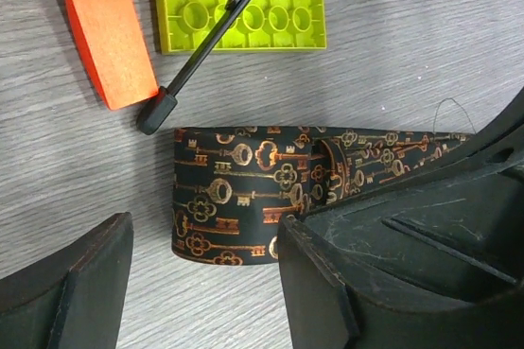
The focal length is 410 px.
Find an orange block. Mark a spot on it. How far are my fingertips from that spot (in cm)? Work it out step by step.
Where the fingertips would meet: at (201, 223), depth ~ 14.9 cm
Orange block: at (102, 16), depth ~ 16.2 cm
Forward = object depth - fingertip depth = 16.2 - 14.9 = 1.3 cm
Right of the fingertips ~ -4.0 cm
Down from the fingertips ~ -8.1 cm
Total distance = sqrt(forward**2 + right**2 + down**2) = sqrt(1.3**2 + (-4.0)**2 + (-8.1)**2) = 9.1 cm
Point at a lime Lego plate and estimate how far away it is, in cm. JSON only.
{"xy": [278, 25], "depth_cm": 21.7}
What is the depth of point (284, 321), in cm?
24.3
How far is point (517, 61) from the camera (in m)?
0.358
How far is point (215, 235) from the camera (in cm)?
17.6
